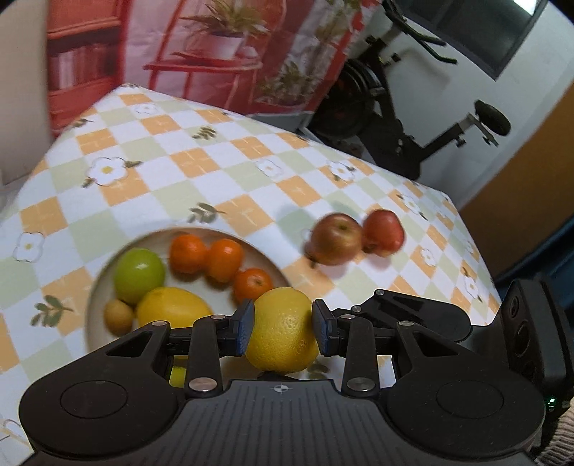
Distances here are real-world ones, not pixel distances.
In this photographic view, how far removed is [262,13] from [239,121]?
54.1 centimetres

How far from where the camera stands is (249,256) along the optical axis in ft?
0.888

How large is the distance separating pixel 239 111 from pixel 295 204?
2.596ft

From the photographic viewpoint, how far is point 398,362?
0.083 metres

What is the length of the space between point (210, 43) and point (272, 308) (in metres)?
0.826

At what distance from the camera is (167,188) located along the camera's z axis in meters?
0.306

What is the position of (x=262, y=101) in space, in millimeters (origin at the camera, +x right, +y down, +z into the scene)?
(-81, -593, 1027)

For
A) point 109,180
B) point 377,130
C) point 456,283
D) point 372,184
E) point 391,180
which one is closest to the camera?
point 109,180

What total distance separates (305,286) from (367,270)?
107 mm

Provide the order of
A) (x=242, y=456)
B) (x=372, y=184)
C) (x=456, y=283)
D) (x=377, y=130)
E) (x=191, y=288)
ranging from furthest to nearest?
(x=377, y=130)
(x=372, y=184)
(x=456, y=283)
(x=191, y=288)
(x=242, y=456)

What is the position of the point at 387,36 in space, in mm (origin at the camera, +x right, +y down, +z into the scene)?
(529, -1029, 968)

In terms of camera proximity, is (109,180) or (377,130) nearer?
(109,180)

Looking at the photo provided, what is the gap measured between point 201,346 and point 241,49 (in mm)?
944

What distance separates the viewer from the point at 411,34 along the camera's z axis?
2.547 feet

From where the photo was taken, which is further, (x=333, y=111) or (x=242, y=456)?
(x=333, y=111)

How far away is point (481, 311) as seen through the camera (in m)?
0.418

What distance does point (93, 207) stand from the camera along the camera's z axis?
0.249 metres

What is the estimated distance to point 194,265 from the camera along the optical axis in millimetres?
235

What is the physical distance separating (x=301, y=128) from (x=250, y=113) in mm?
453

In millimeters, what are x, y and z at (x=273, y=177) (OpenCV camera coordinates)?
(-12, -96, 396)

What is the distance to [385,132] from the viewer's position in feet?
4.028

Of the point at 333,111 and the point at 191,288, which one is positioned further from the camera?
the point at 333,111

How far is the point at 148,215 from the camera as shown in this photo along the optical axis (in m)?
0.274
